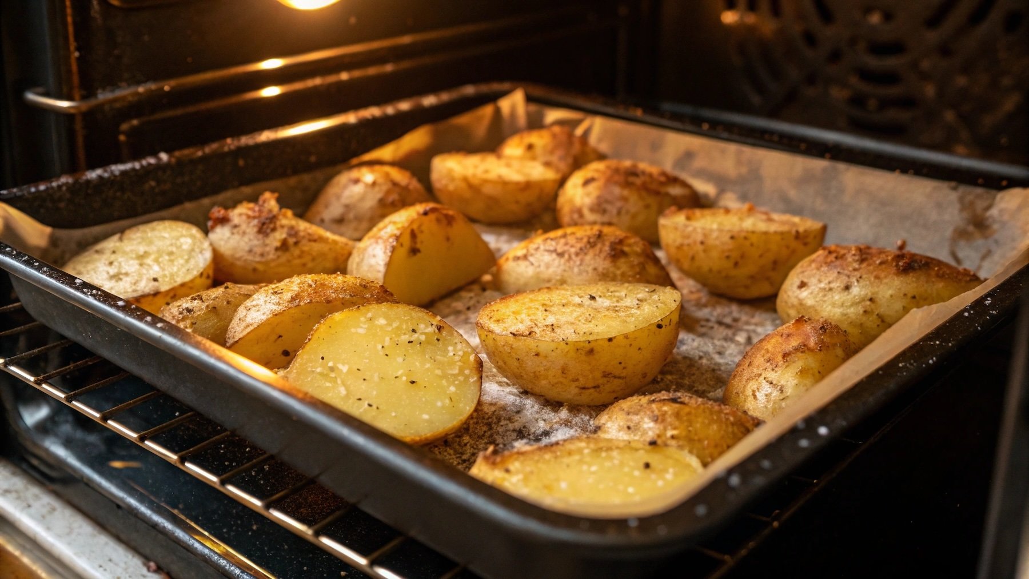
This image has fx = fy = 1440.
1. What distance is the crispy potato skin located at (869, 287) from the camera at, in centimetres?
57.5 cm
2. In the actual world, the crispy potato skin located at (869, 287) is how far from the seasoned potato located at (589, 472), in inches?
7.4 in
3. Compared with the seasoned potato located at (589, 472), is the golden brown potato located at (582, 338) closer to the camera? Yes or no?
no
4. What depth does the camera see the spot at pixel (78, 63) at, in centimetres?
62.1 cm
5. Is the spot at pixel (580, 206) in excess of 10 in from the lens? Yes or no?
yes
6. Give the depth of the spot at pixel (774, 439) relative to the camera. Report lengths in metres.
0.429 m
